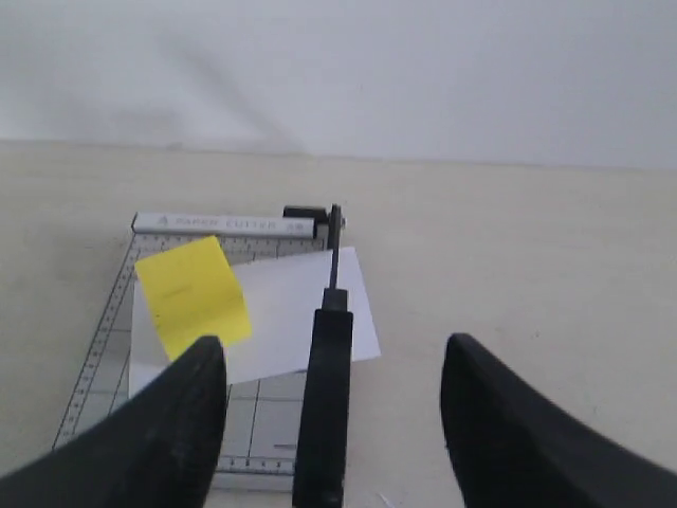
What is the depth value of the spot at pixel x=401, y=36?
The spot at pixel x=401, y=36 has a depth from the camera of 19.2 in.

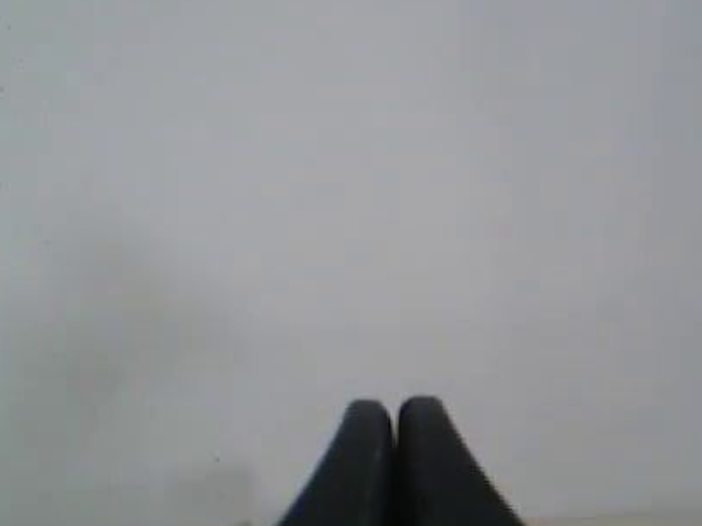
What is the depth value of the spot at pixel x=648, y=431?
The spot at pixel x=648, y=431 has a depth from the camera of 27.0 in.

